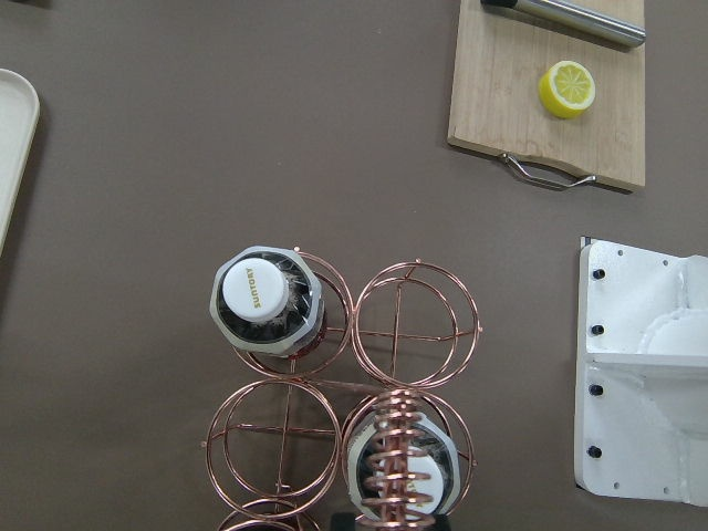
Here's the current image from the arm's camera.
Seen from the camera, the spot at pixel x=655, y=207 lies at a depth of 60.4 cm.
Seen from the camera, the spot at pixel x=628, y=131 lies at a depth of 60.3 cm.
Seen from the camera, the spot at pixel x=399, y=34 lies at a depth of 56.3 cm.
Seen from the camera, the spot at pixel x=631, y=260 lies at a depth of 56.6 cm.
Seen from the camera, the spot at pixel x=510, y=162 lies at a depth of 56.0 cm.
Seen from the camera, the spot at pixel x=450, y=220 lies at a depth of 53.4 cm.
